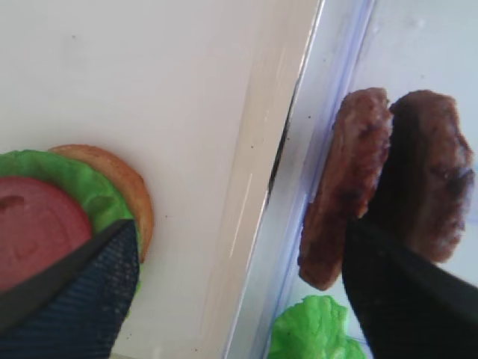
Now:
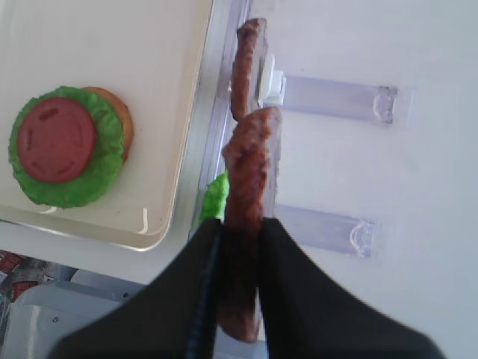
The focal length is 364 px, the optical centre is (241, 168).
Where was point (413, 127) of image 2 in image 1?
out of view
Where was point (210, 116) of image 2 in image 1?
[284, 206]
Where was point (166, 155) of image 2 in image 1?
[208, 261]
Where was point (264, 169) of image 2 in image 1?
moved
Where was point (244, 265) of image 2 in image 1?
moved
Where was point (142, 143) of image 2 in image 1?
[168, 238]
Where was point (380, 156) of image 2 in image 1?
out of view
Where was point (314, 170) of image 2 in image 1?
hidden
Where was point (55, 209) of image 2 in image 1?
hidden
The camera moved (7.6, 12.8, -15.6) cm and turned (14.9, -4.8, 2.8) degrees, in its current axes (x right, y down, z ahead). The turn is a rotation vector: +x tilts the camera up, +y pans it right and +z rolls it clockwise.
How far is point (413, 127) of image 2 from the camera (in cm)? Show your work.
Match in image 1: out of view, so can't triangulate
Estimated depth ≈ 33.2 cm
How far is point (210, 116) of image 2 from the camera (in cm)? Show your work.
Match in image 1: (284, 206)
Lens distortion: small
Without the rotation = (284, 206) rotated by (-14.9, 4.8, -2.8) degrees = (324, 305)
Parallax in y = 305 − 116 = 189 px
Pixels from centre = 305 − 168 = 137 px
Depth = (focal length × move down − pixels from centre × move ahead) / parallax = (364 × 12.8 − 137 × (-15.6)) / 189 = (4659.2 − (-2137.2)) / 189 = 6796.4 / 189 = 36.0 cm
